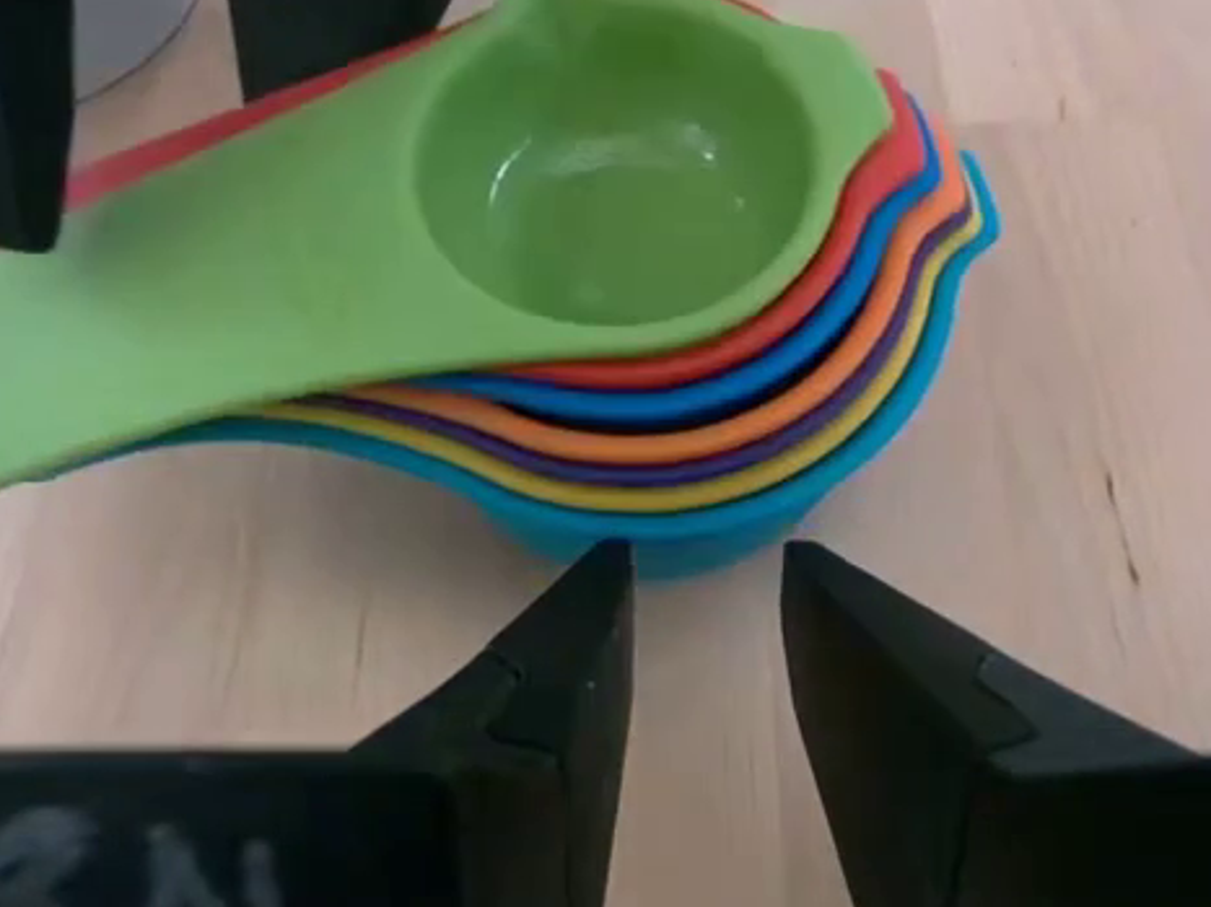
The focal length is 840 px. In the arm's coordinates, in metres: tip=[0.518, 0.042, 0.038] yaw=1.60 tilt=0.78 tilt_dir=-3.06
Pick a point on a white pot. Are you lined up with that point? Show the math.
White pot: pixel (123, 27)
Going straight down, the gripper lands at: (710, 651)
Offset right in the picture ≈ -0.131 m
Offset up in the picture ≈ 0.138 m
Picture right, in the arm's axes = (cos(yaw), sin(yaw)) = (cos(1.60), sin(1.60)) = (-0.029, 1.000)
Picture up, in the arm's axes = (-sin(yaw), cos(yaw)) = (-1.000, -0.029)
Move = offset right × picture right + offset up × picture up = -0.131 × (-0.029, 1.000) + 0.138 × (-1.000, -0.029) = (-0.134, -0.135) m
New position = tip + move = (0.518, 0.042) + (-0.134, -0.135) = (0.384, -0.093) m
Length of the move = √((-0.134)² + (-0.135)²) = 0.190 m
Lined up (within 0.02 m)? 0.190 ≥ 0.02, so no
